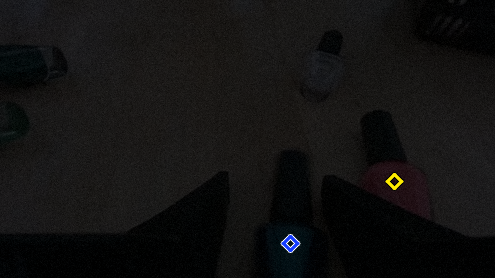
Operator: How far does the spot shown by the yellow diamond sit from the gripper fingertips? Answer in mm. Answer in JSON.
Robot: {"value_mm": 48}
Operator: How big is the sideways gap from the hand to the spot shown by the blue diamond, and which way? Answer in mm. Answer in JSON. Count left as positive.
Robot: {"left_mm": -3}
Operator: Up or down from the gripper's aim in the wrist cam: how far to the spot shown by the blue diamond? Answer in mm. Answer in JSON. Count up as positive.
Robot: {"up_mm": -7}
